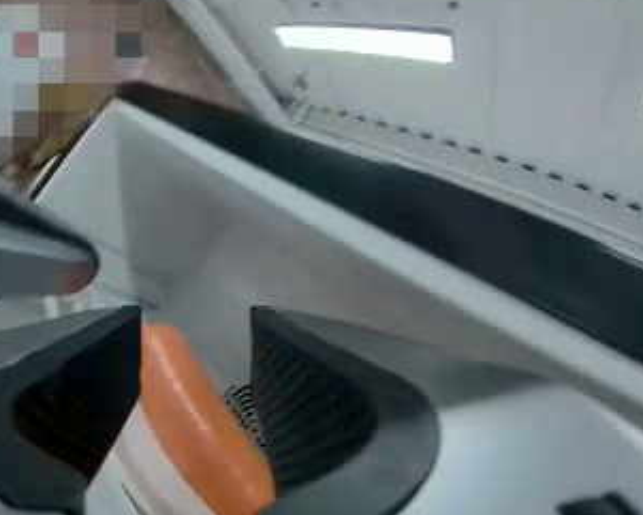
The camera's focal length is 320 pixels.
| viewer distance to the spot at column 242, row 37 (m) | 2.69 |
| distance between the spot at column 374, row 95 and the spot at column 18, row 263 (m) | 3.10 |
| more distant: the spot at column 18, row 263 or the spot at column 195, row 48 | spot at column 195, row 48 |
| Distance (the spot at column 195, row 48, the spot at column 428, row 33) (m) | 2.21 |
| the spot at column 229, row 73 z distance from camera (m) | 2.79 |
| the spot at column 374, row 95 distance from lens (m) | 2.78 |
| distance the spot at column 242, row 37 to the spot at column 317, row 80 (m) | 0.90 |
